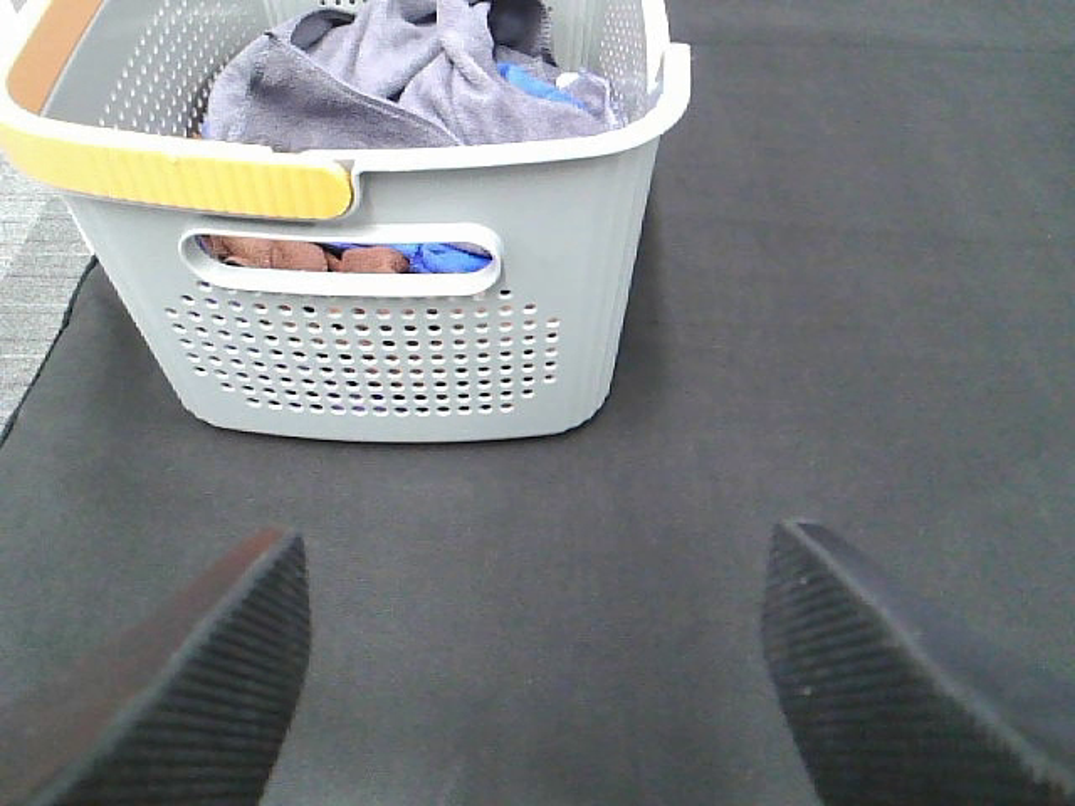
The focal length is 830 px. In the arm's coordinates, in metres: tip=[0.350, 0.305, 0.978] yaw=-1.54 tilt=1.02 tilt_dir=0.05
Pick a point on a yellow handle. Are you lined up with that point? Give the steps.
Yellow handle: at (168, 168)
Spot straight below the gripper: below the picture
Error right in the picture ≈ -0.121 m
Error up in the picture ≈ 0.172 m
Picture right, in the arm's axes = (cos(yaw), sin(yaw)) = (cos(-1.54), sin(-1.54)) = (0.031, -1.000)
Picture up, in the arm's axes = (-sin(yaw), cos(yaw)) = (1.000, 0.031)
Move = error right · picture right + error up · picture up = -0.121 · (0.031, -1.000) + 0.172 · (1.000, 0.031) = (0.168, 0.126) m
Target = tip + move = (0.350, 0.305) + (0.168, 0.126) = (0.518, 0.431) m
Length of the move = √(0.168² + 0.126²) = 0.210 m
Lined up (within 0.02 m)? 0.210 ≥ 0.02, so no
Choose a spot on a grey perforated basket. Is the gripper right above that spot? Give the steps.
Grey perforated basket: at (388, 346)
Spot straight below the gripper: below the picture
Error right in the picture ≈ -0.062 m
Error up in the picture ≈ 0.177 m
Picture right, in the arm's axes = (cos(yaw), sin(yaw)) = (cos(-1.54), sin(-1.54)) = (0.031, -1.000)
Picture up, in the arm's axes = (-sin(yaw), cos(yaw)) = (1.000, 0.031)
Move = error right · picture right + error up · picture up = -0.062 · (0.031, -1.000) + 0.177 · (1.000, 0.031) = (0.175, 0.067) m
Target = tip + move = (0.350, 0.305) + (0.175, 0.067) = (0.525, 0.372) m
Length of the move = √(0.175² + 0.067²) = 0.187 m
Lined up (within 0.02 m)? 0.187 ≥ 0.02, so no
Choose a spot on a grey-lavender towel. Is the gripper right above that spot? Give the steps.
Grey-lavender towel: at (402, 76)
Spot straight below the gripper: below the picture
Error right in the picture ≈ -0.078 m
Error up in the picture ≈ 0.393 m
Picture right, in the arm's axes = (cos(yaw), sin(yaw)) = (cos(-1.54), sin(-1.54)) = (0.031, -1.000)
Picture up, in the arm's axes = (-sin(yaw), cos(yaw)) = (1.000, 0.031)
Move = error right · picture right + error up · picture up = -0.078 · (0.031, -1.000) + 0.393 · (1.000, 0.031) = (0.391, 0.090) m
Target = tip + move = (0.350, 0.305) + (0.391, 0.090) = (0.741, 0.395) m
Length of the move = √(0.391² + 0.090²) = 0.401 m
Lined up (within 0.02 m)? 0.401 ≥ 0.02, so no
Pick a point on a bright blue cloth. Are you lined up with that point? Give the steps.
Bright blue cloth: at (534, 84)
Spot straight below the gripper: below the picture
Error right in the picture ≈ 0.001 m
Error up in the picture ≈ 0.401 m
Picture right, in the arm's axes = (cos(yaw), sin(yaw)) = (cos(-1.54), sin(-1.54)) = (0.031, -1.000)
Picture up, in the arm's axes = (-sin(yaw), cos(yaw)) = (1.000, 0.031)
Move = error right · picture right + error up · picture up = 0.001 · (0.031, -1.000) + 0.401 · (1.000, 0.031) = (0.401, 0.011) m
Target = tip + move = (0.350, 0.305) + (0.401, 0.011) = (0.751, 0.316) m
Length of the move = √(0.401² + 0.011²) = 0.401 m
Lined up (within 0.02 m)? 0.401 ≥ 0.02, so no
